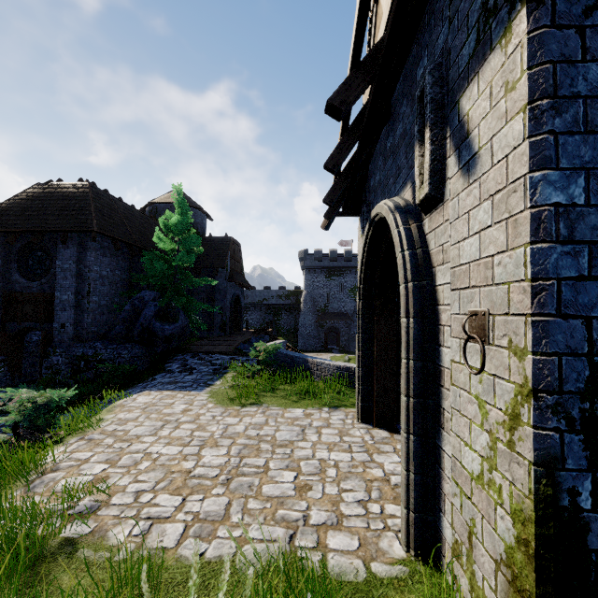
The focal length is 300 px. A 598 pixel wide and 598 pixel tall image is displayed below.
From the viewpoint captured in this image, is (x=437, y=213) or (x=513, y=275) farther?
(x=437, y=213)

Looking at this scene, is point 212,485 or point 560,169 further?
point 212,485

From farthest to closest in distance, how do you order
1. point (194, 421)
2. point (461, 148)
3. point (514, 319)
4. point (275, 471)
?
point (194, 421) > point (275, 471) > point (461, 148) > point (514, 319)

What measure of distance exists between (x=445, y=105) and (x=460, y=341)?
2109mm

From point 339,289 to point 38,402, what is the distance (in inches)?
1839

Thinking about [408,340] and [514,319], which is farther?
[408,340]

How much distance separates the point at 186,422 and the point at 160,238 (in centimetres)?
1337

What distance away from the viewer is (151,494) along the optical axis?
3.74m

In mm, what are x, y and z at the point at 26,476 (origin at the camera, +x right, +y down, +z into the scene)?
(-3950, 2568, 4336)

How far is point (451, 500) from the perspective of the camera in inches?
93.7

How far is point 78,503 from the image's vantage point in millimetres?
3520

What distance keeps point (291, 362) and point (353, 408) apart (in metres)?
4.62

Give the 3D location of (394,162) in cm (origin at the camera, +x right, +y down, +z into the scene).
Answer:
(143, -204, 445)

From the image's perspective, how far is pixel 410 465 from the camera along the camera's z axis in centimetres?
288

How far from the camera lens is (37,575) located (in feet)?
8.56

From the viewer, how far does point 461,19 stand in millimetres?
2324

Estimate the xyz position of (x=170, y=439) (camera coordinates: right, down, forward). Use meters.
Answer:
(-2.29, 2.50, 5.32)

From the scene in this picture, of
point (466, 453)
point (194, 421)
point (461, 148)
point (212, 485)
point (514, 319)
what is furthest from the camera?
point (194, 421)

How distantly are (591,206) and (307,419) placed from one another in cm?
591

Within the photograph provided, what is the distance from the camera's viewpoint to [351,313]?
2003 inches

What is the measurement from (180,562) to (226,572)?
154 centimetres

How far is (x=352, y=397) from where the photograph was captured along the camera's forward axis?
26.2 feet

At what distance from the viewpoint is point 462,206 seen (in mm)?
2256
